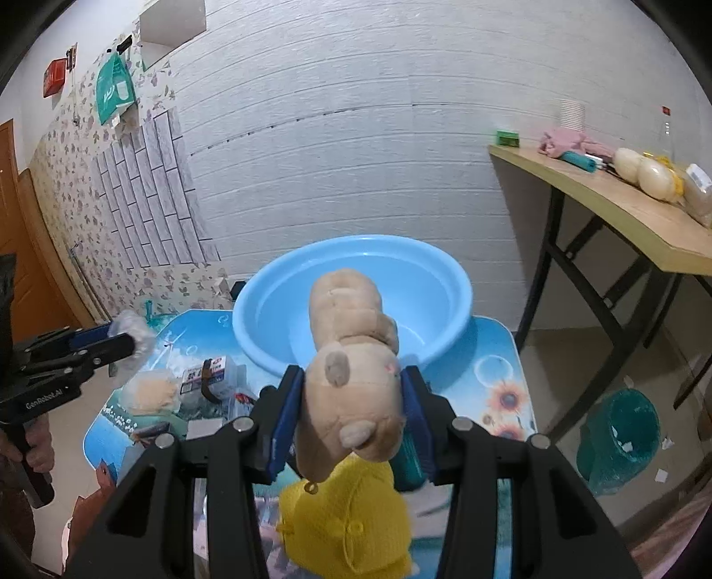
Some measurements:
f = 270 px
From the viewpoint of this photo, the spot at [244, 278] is 94.8 cm away.
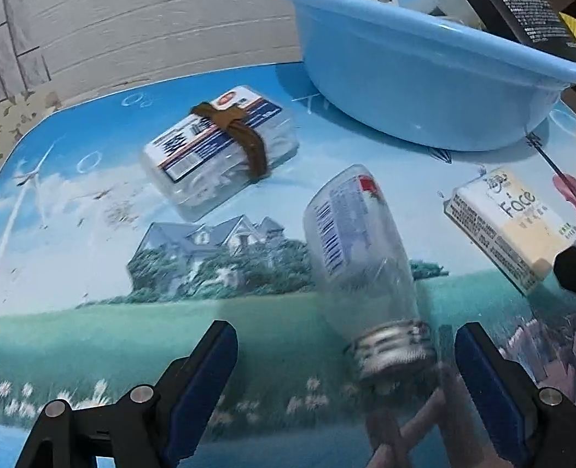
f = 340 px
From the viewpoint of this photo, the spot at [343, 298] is 11.6 cm away.
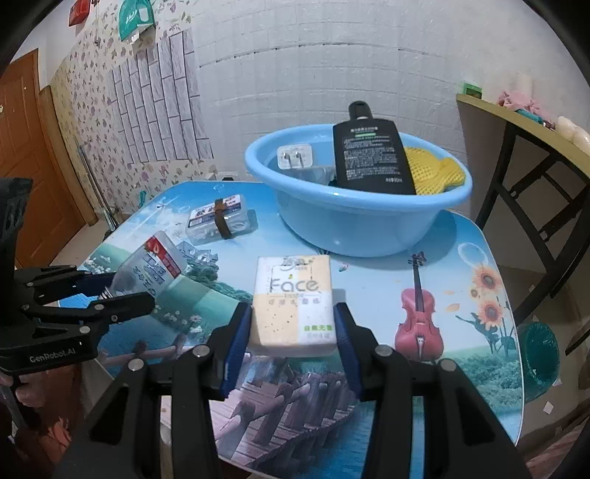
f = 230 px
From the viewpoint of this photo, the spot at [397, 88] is 49.9 cm away.
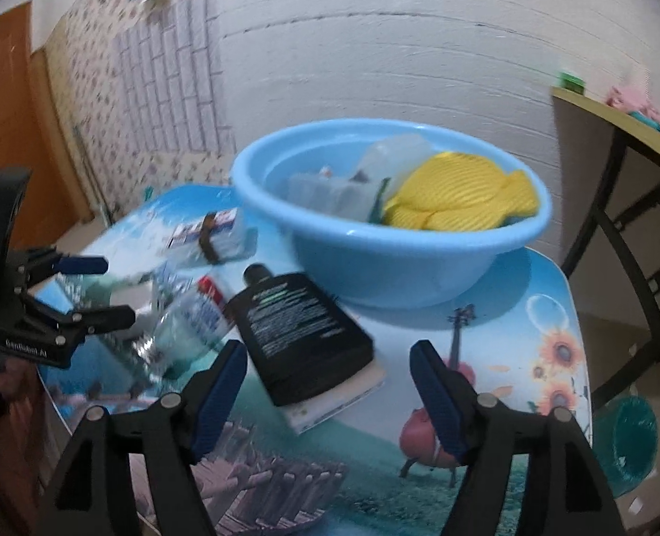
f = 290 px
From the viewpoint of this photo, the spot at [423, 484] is 11.4 cm away.
